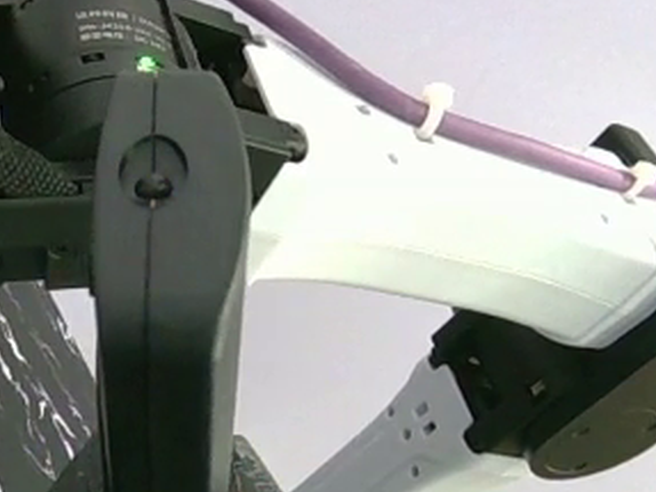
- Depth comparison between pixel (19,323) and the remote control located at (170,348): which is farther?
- pixel (19,323)
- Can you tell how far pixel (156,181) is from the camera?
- 3.0 inches
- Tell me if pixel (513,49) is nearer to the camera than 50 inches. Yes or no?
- yes
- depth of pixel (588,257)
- 12.7 inches
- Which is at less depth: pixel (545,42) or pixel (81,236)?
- pixel (81,236)
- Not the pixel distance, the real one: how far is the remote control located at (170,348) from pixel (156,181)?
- 0.6 inches
